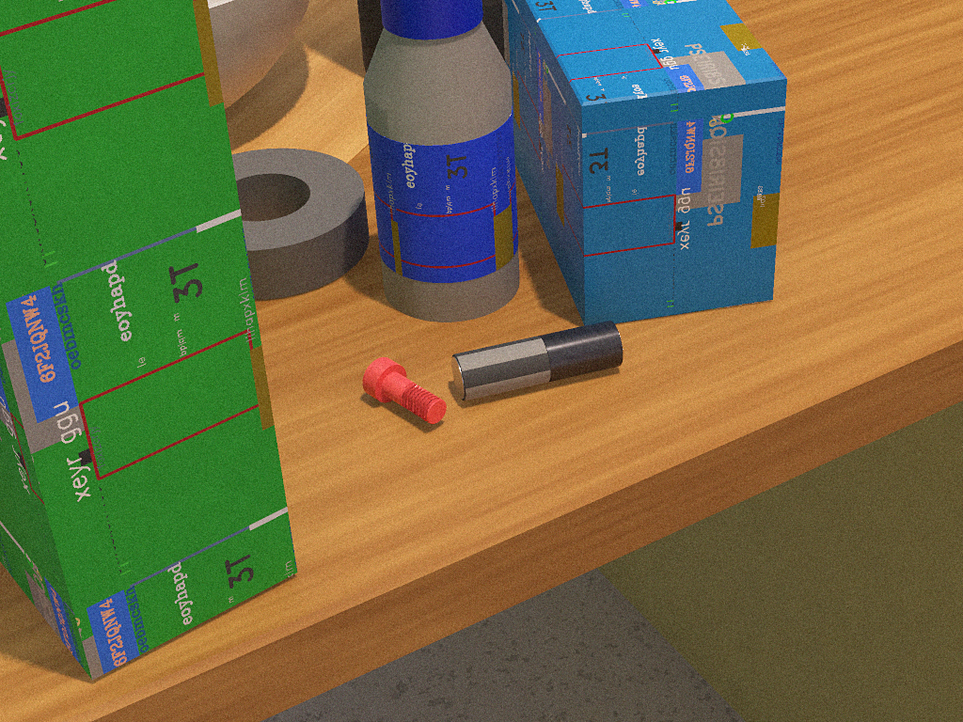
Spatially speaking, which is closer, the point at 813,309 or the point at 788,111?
the point at 813,309

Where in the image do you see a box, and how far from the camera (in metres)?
(648, 150), 0.483 metres

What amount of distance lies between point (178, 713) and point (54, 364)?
4.14 inches

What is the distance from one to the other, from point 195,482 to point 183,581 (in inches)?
1.13

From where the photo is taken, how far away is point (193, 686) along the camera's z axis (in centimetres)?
40.8

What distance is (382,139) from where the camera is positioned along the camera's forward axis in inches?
19.42

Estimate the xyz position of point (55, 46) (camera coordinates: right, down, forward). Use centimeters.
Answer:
(-8.3, -6.1, 32.0)

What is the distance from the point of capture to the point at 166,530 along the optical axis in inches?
15.56

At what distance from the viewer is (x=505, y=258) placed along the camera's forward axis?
0.520m

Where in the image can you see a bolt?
(402,390)

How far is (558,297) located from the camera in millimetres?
532

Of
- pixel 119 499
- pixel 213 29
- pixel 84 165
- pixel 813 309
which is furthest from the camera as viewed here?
pixel 213 29

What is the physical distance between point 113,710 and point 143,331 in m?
0.099

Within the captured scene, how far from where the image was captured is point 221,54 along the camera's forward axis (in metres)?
0.583

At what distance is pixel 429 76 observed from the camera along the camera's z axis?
1.567 ft

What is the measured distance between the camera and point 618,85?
47.8 centimetres

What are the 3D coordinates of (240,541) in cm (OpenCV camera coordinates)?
(-6.1, 4.5, 41.2)

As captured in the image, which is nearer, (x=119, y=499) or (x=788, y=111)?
(x=119, y=499)

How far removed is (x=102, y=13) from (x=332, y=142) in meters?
0.302
